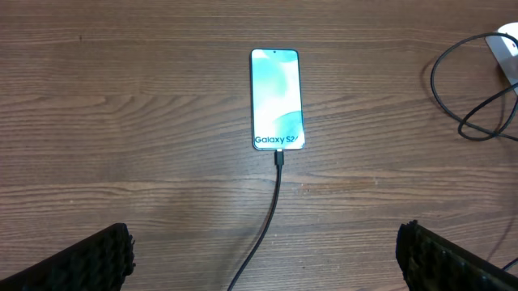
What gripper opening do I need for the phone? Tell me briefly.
The estimated width of the phone is 7 centimetres.
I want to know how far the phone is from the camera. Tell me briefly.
Relative to the camera, the phone sits at a depth of 39 centimetres.
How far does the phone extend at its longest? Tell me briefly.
Based on the photo, the length of the phone is estimated at 16 centimetres.
